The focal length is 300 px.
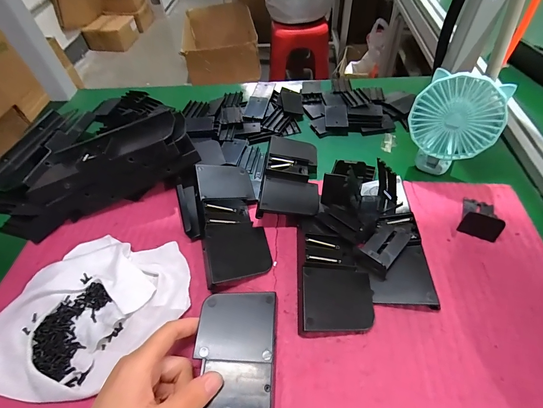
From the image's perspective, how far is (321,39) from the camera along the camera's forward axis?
4.886 feet

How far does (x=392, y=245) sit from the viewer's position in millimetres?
322

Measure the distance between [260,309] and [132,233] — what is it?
0.651 feet

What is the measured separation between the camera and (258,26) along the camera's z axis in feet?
7.874

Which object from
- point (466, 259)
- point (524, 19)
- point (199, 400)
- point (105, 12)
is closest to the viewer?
point (199, 400)

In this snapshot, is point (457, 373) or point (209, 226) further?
point (209, 226)

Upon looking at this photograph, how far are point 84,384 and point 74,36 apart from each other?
2.487m

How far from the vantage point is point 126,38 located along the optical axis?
2.188m

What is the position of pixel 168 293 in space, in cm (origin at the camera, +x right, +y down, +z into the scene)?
(-11.1, 9.6, 32.3)

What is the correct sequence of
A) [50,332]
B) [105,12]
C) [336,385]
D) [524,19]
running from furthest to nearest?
[105,12]
[524,19]
[50,332]
[336,385]

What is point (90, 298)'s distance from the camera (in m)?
0.321

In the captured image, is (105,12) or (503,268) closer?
(503,268)

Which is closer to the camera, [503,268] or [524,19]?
[503,268]

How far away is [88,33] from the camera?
2132 millimetres

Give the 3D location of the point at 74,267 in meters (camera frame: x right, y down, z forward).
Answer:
(-0.225, 0.072, 0.343)

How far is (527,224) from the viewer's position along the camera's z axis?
1.161ft

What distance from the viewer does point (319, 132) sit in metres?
0.482

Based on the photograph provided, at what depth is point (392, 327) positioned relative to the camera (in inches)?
11.49

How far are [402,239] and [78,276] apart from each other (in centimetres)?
36.0

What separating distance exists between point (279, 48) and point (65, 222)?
139.2 cm

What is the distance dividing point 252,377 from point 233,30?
6.096 feet

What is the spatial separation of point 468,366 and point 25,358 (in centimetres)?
41.1

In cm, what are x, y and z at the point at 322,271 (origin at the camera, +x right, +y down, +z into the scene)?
(5.4, 7.2, 32.0)
